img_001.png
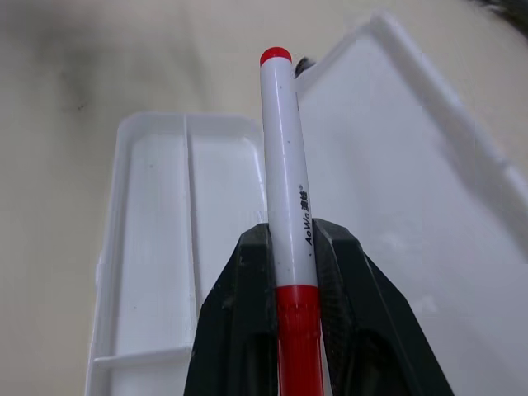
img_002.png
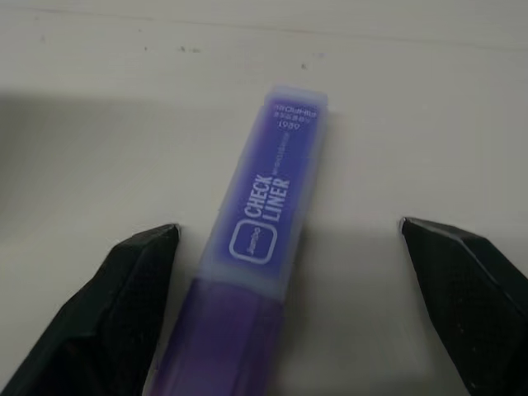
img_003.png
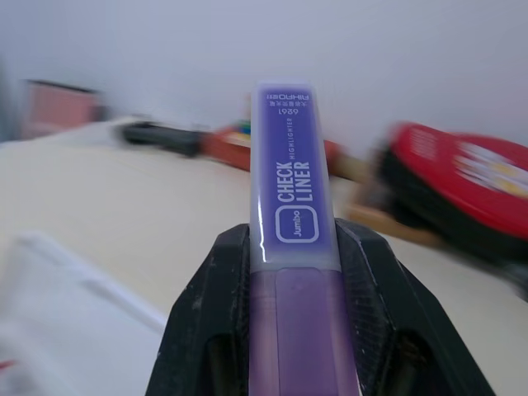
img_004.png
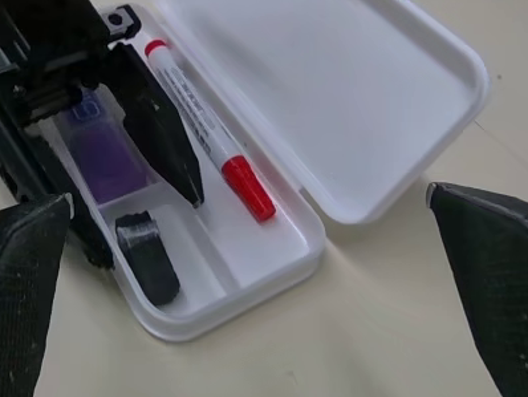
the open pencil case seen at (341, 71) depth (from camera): 0.23 m
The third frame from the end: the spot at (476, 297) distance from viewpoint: 0.07 m
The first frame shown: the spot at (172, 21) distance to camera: 0.30 m
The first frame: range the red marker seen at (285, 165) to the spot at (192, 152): 0.12 m
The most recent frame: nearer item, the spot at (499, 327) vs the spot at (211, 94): the spot at (499, 327)
